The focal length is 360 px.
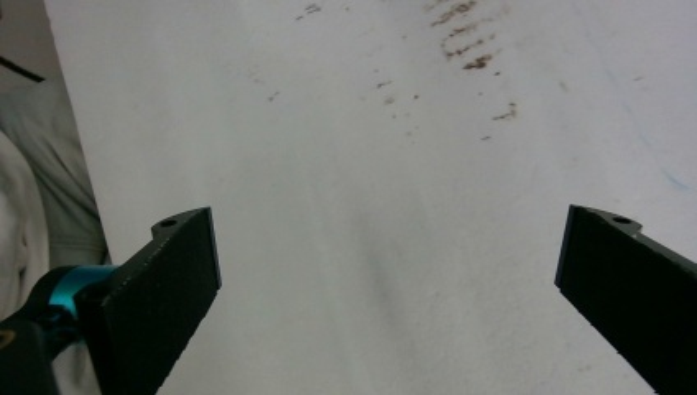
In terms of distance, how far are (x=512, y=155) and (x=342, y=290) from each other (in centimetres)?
11.7

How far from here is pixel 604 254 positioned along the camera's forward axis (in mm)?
80

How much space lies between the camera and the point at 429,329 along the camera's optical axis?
0.185 m

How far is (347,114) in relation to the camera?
205mm

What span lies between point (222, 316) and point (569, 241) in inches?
6.81

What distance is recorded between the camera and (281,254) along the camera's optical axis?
19.8cm

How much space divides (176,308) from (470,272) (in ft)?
0.494

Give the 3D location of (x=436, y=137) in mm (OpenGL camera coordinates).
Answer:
(49, 33, -198)

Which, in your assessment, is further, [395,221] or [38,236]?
[38,236]

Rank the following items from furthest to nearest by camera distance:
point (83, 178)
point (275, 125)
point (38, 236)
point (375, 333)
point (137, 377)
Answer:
point (83, 178) > point (38, 236) > point (275, 125) > point (375, 333) > point (137, 377)

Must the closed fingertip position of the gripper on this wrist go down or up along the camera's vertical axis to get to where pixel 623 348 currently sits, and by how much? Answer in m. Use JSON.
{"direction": "down", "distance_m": 0.026}

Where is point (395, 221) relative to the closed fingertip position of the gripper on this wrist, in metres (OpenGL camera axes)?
(0.017, -0.007, -0.082)

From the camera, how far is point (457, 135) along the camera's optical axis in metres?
0.197

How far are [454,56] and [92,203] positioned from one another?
0.373m

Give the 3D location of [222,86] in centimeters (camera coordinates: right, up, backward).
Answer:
(-7.5, 6.7, -21.4)

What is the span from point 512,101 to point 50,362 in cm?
21.2

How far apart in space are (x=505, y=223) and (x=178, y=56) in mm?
216

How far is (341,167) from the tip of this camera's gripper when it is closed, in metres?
0.093

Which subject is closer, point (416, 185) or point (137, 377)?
point (137, 377)

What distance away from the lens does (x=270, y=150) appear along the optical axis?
0.206 meters

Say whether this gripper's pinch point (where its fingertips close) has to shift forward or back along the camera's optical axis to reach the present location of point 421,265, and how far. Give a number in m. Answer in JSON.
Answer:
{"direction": "forward", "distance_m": 0.078}

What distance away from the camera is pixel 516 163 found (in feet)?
0.631

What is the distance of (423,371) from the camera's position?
183 mm

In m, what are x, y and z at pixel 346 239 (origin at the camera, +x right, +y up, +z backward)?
(-0.001, -0.023, -0.196)

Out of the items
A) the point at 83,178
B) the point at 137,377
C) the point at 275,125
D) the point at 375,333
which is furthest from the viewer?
the point at 83,178

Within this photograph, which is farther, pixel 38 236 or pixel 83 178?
pixel 83 178

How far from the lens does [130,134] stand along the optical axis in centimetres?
21.7
